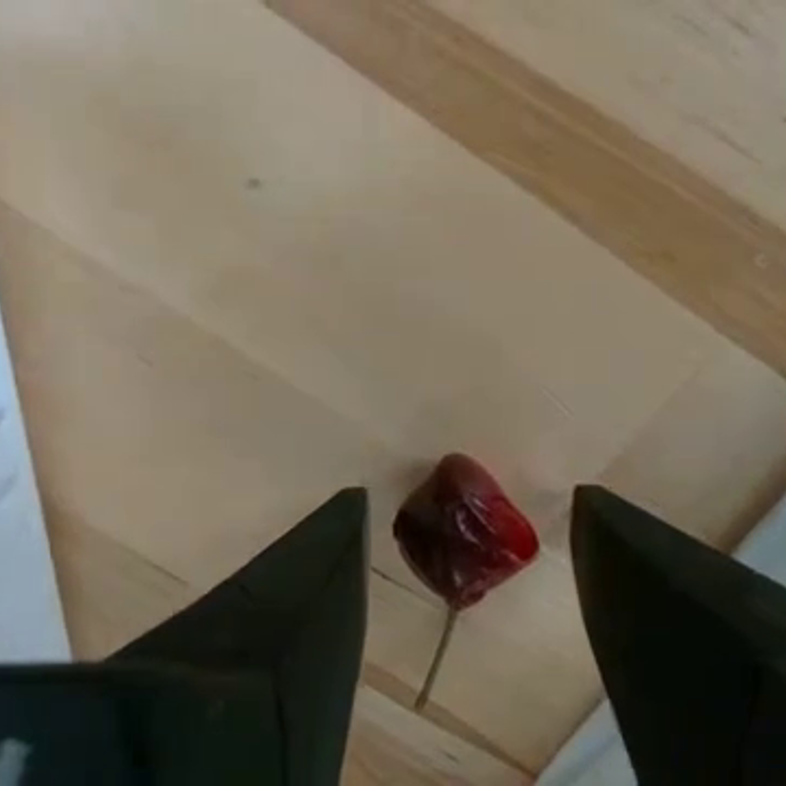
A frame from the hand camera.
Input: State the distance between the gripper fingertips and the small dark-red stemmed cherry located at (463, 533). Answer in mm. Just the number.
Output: 9
